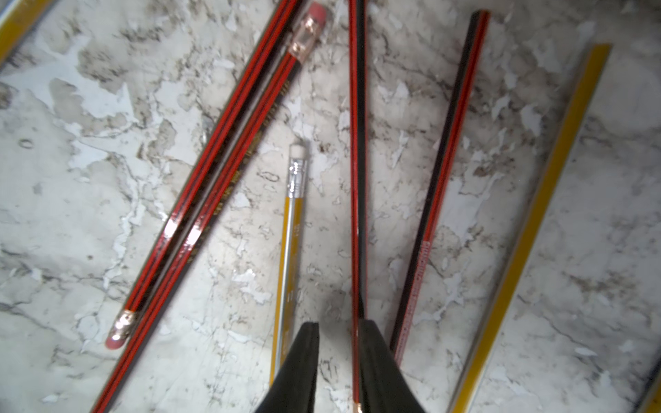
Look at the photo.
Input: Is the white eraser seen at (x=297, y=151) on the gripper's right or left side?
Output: left
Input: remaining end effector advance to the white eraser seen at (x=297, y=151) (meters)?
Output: 0.027
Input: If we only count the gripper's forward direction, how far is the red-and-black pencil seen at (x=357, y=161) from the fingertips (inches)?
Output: 1.1
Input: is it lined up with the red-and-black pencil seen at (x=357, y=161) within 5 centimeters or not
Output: No
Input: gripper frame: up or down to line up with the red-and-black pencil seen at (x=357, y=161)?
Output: up
